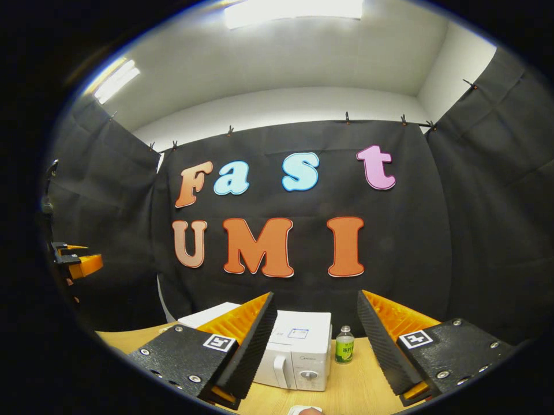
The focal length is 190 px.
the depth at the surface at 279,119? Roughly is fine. 1615 millimetres
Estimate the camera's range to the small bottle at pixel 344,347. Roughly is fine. 378 millimetres
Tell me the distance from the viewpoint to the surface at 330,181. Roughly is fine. 773 millimetres
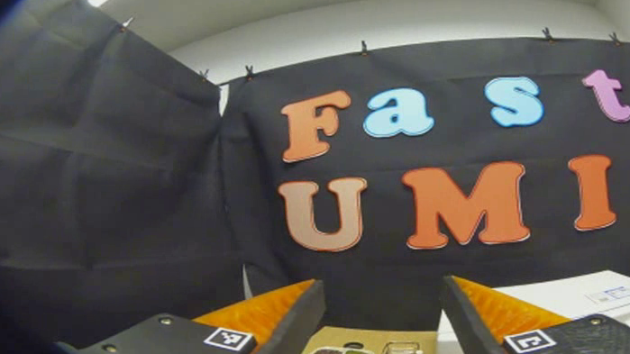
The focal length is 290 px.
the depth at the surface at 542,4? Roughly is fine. 1227 millimetres
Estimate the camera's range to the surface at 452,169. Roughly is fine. 810 millimetres
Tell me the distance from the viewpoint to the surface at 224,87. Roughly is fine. 1543 millimetres
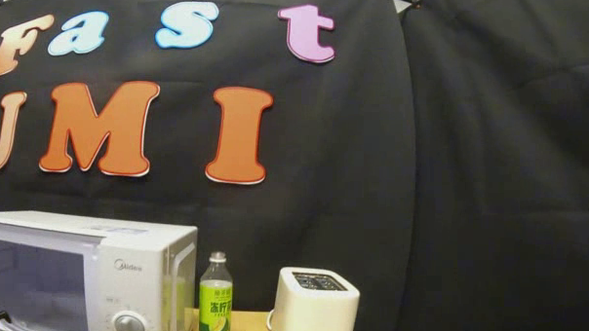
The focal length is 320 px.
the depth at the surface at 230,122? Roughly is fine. 773 millimetres
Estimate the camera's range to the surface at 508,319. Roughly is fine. 491 millimetres
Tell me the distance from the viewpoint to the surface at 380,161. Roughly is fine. 847 millimetres
